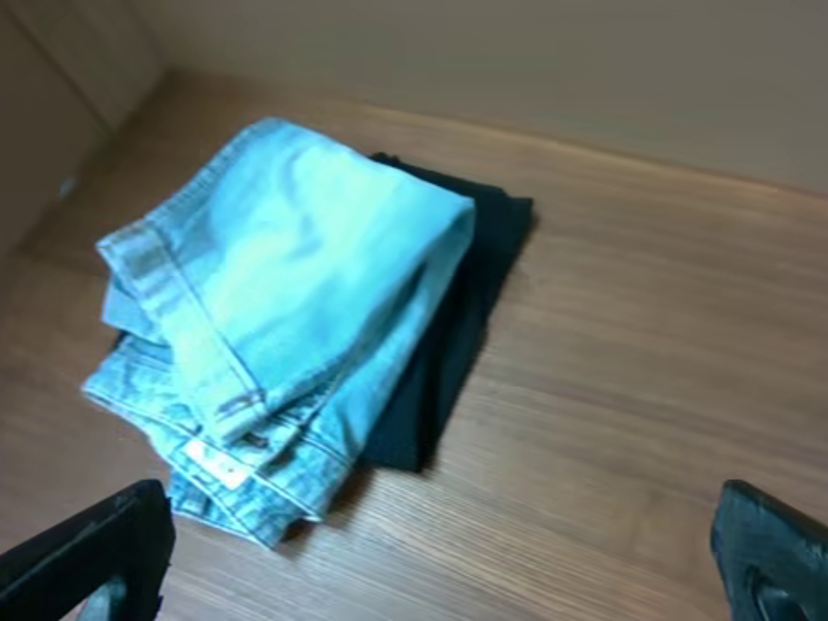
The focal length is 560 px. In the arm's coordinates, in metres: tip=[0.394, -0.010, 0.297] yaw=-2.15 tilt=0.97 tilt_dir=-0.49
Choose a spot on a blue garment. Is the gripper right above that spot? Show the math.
Blue garment: at (283, 269)
Going straight down, the gripper lands at: (506, 594)
Gap right in the picture ≈ -0.153 m
Gap up in the picture ≈ 0.213 m
Picture right, in the arm's axes = (cos(yaw), sin(yaw)) = (cos(-2.15), sin(-2.15)) = (-0.547, -0.837)
Picture up, in the arm's axes = (-sin(yaw), cos(yaw)) = (0.837, -0.547)
Move = gap right × picture right + gap up × picture up = -0.153 × (-0.547, -0.837) + 0.213 × (0.837, -0.547) = (0.262, 0.012) m
Goal = tip + move = (0.394, -0.010) + (0.262, 0.012) = (0.656, 0.002) m
Distance to move = √(0.262² + 0.012²) = 0.262 m
Lined up (within 0.02 m)? 0.262 ≥ 0.02, so no
